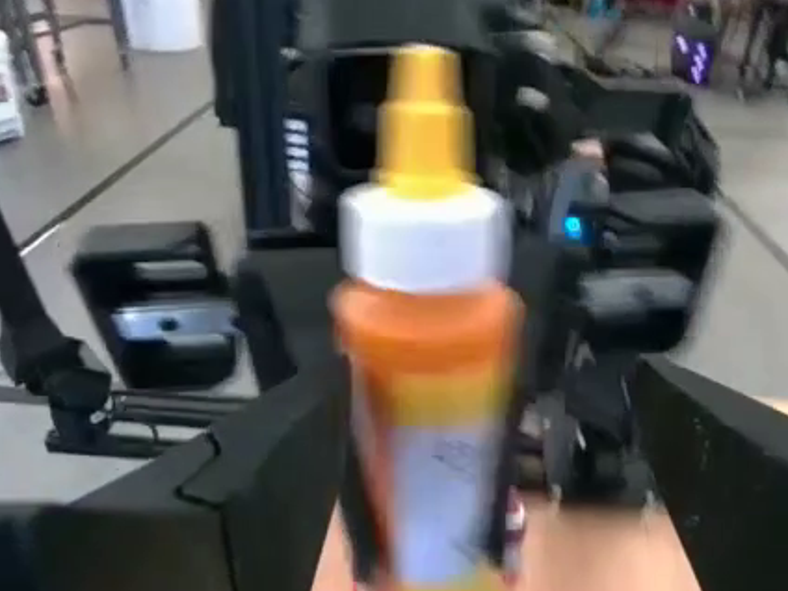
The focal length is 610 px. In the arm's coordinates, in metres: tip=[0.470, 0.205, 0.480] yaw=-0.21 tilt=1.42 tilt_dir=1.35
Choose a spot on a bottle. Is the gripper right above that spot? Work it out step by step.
Bottle: pixel (424, 359)
Where the gripper would land: (485, 516)
Gap right in the image ~ -0.014 m
Gap up in the image ~ 0.003 m
Image right, in the arm's axes = (cos(yaw), sin(yaw)) = (cos(-0.21), sin(-0.21)) = (0.978, -0.208)
Image up, in the arm's axes = (-sin(yaw), cos(yaw)) = (0.208, 0.978)
Move = gap right * image right + gap up * image up = -0.014 * (0.978, -0.208) + 0.003 * (0.208, 0.978) = (-0.013, 0.006) m
New position = tip + move = (0.470, 0.205) + (-0.013, 0.006) = (0.457, 0.211) m
Length of the move = sqrt((-0.013)**2 + 0.006**2) = 0.014 m
Lined up (within 0.02 m)? 0.014 < 0.02, so yes
